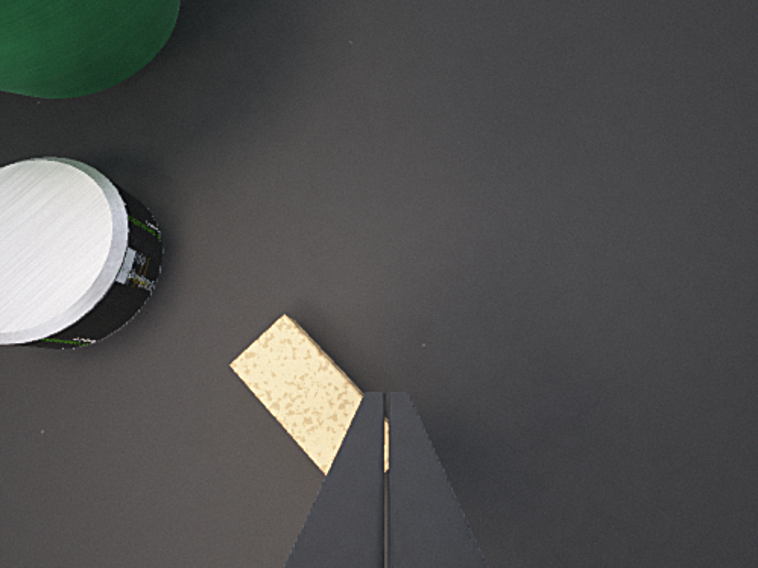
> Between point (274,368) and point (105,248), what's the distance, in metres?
0.09 meters
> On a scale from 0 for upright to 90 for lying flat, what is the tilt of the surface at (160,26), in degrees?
30°
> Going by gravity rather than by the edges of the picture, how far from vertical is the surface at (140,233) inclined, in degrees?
0°
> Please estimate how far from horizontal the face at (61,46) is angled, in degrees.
61°
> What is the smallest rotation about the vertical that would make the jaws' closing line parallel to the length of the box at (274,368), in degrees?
45°
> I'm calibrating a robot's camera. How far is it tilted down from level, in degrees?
76°
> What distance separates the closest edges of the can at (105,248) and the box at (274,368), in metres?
0.06 meters
